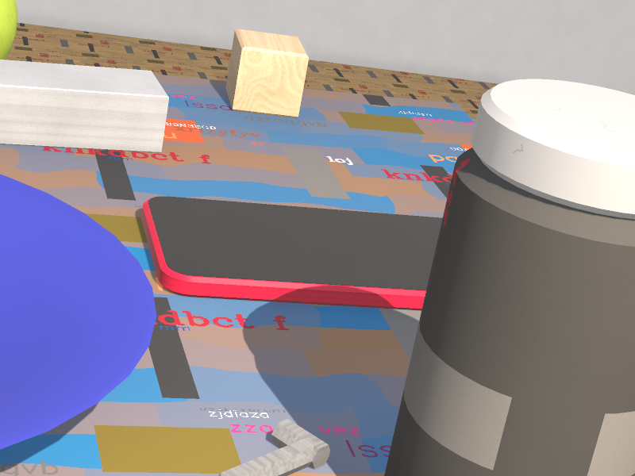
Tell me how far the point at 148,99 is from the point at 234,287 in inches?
5.75

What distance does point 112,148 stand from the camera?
62.7 centimetres

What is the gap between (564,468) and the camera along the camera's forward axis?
355 millimetres

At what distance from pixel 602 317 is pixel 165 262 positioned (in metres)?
0.210

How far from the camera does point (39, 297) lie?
0.463 metres

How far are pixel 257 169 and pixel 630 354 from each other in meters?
0.316

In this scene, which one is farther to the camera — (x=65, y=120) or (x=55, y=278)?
(x=65, y=120)

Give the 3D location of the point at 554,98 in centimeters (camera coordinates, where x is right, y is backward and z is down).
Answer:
(6.0, -36.2, -3.5)

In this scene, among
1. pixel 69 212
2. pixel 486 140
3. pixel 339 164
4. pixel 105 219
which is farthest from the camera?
pixel 339 164

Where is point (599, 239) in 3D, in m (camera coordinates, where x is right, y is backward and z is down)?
(0.065, -0.331, 0.000)

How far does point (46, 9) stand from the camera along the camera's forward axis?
13.212 feet

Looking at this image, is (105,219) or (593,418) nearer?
(593,418)

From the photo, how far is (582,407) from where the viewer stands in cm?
34.8

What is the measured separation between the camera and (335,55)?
4.215 m

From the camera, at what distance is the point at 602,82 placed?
438.2 cm

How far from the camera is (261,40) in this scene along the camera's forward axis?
71.2cm

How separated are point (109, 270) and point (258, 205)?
12.0 cm
